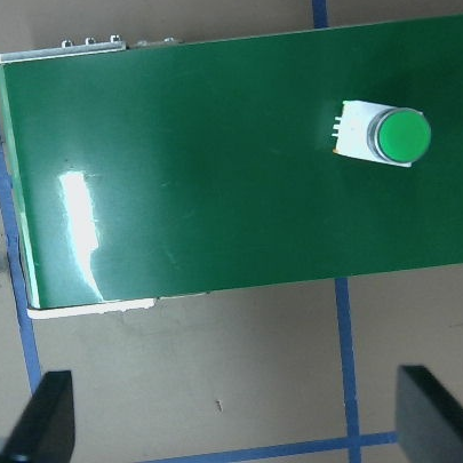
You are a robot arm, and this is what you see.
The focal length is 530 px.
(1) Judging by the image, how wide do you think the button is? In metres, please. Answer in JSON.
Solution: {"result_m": 0.027}
